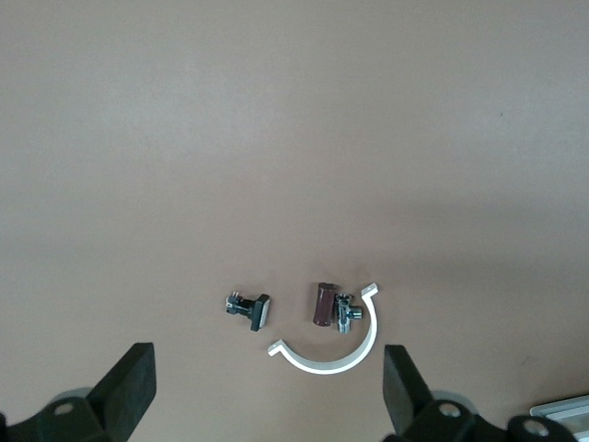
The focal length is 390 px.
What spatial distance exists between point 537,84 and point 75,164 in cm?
68.7

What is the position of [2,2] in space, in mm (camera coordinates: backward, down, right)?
(-558, -317, -423)

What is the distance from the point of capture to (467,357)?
2.011 feet

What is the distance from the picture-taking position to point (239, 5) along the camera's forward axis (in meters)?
0.541

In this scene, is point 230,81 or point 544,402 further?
point 544,402

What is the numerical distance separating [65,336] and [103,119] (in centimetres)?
36.7

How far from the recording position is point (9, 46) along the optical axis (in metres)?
0.569

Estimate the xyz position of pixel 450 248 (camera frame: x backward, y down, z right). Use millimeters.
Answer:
(-584, 41, 234)

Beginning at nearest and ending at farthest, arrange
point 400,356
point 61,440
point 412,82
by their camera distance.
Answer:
1. point 61,440
2. point 400,356
3. point 412,82

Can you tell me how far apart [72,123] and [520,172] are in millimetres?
669

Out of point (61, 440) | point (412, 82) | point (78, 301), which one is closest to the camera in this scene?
point (61, 440)

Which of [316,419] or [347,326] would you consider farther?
[316,419]

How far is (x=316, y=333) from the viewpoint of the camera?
621 millimetres

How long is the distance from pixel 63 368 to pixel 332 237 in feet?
1.680

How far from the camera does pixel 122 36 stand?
558 mm

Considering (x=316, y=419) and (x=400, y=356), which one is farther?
(x=316, y=419)

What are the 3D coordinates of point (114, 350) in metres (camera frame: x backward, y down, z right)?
(-0.648, 0.217, -0.302)

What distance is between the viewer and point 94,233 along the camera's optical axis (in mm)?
614

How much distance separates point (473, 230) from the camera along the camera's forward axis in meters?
0.577

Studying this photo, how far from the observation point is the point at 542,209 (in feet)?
1.855

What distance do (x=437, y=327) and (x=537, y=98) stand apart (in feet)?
1.193

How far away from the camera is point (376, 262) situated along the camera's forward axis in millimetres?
595

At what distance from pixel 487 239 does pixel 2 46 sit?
2.544 feet
